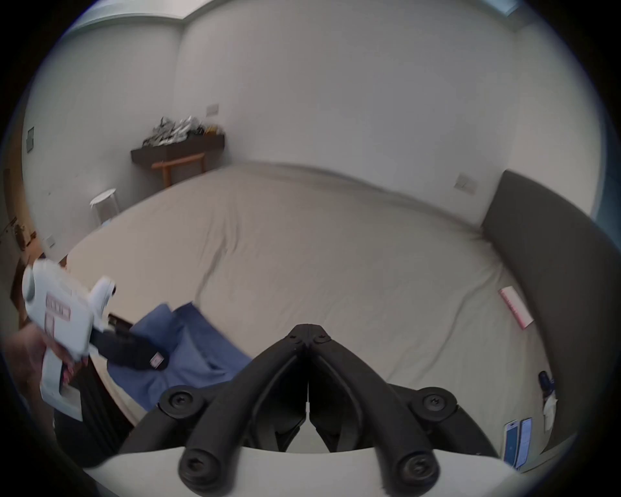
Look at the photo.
Seen from the camera, the point at (306, 121) lies at a depth of 111.4 centimeters.
From the camera's viewpoint, the closer of the point at (452, 195) and the point at (411, 303) is the point at (411, 303).
The depth offset of the point at (357, 170) relative to the point at (155, 270) is 81.2 centimeters.
The range from the camera to the point at (347, 307) is 38.9 centimeters.
